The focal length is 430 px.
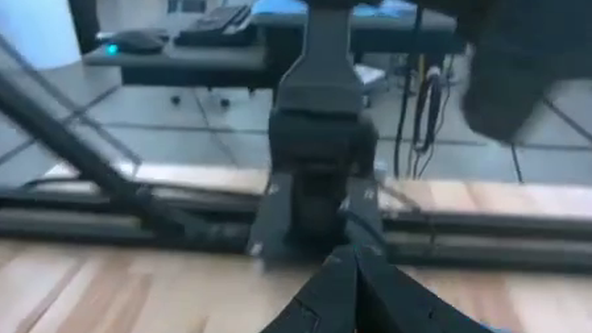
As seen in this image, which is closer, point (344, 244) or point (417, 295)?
point (417, 295)

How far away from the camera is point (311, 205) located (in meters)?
0.383

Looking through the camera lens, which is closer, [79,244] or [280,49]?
[79,244]

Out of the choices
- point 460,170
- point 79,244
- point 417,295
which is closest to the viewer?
point 417,295

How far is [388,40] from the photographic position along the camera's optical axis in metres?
0.843

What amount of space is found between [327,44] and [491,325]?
26.6cm

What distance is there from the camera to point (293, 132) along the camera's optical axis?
1.136ft

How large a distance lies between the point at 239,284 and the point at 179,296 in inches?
2.03

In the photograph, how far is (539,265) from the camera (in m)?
0.392

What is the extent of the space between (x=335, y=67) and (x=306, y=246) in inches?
6.36

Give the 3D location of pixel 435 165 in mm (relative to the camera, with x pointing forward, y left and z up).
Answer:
(2560, -848, 6)

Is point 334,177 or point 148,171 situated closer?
point 334,177

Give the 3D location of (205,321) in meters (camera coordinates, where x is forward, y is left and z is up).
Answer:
(0.343, 0.073, -0.126)

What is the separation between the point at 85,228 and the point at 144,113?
2.883m

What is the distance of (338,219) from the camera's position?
15.42 inches

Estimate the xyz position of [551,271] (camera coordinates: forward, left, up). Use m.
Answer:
(0.395, -0.247, -0.102)

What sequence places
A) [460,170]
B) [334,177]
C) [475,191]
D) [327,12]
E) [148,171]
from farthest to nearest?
[460,170] → [148,171] → [475,191] → [334,177] → [327,12]

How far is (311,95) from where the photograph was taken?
34.6cm

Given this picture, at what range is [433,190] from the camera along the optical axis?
53.0 cm

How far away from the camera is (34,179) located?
51.3 cm

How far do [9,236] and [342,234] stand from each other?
1.097 ft

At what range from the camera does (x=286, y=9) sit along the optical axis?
0.872 meters

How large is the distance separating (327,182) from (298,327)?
31.6 cm
